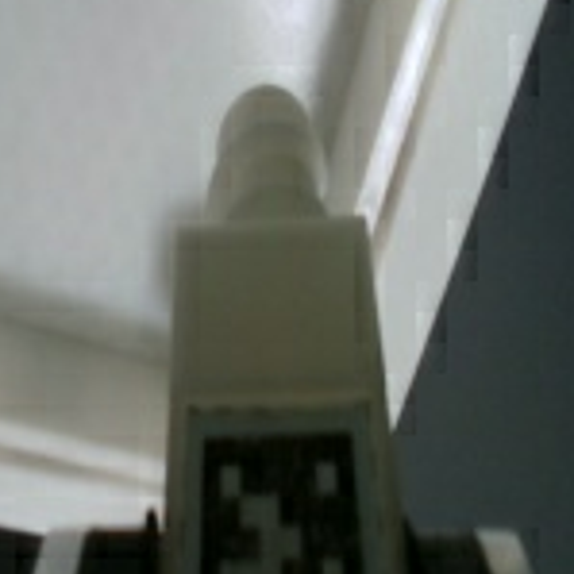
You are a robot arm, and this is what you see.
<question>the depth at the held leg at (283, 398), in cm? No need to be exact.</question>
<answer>8</answer>
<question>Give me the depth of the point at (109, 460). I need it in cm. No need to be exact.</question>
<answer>20</answer>
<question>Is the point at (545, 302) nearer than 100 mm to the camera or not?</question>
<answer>no</answer>
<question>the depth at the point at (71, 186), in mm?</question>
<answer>185</answer>
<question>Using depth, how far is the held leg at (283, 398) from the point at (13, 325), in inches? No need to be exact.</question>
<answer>6</answer>
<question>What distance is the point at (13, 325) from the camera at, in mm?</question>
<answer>200</answer>
